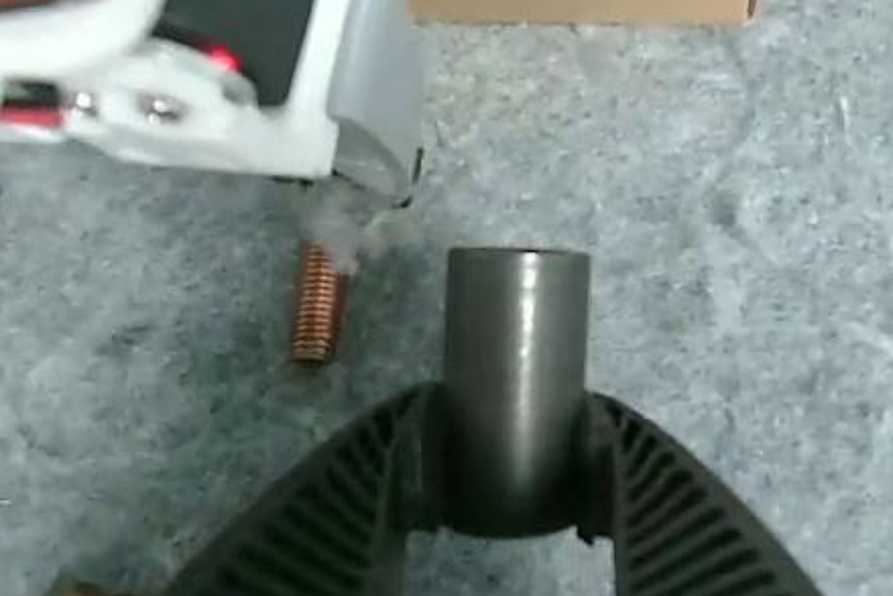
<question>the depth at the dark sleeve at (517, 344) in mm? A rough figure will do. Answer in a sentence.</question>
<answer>Looking through the camera, the dark sleeve at (517, 344) is about 106 millimetres away.</answer>
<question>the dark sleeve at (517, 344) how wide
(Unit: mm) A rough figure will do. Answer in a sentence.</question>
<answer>To grasp the dark sleeve at (517, 344), the gripper must open about 18 millimetres.</answer>
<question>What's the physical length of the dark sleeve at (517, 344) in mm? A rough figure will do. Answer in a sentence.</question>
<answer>The true length of the dark sleeve at (517, 344), not its pixel size, is 34 millimetres.</answer>
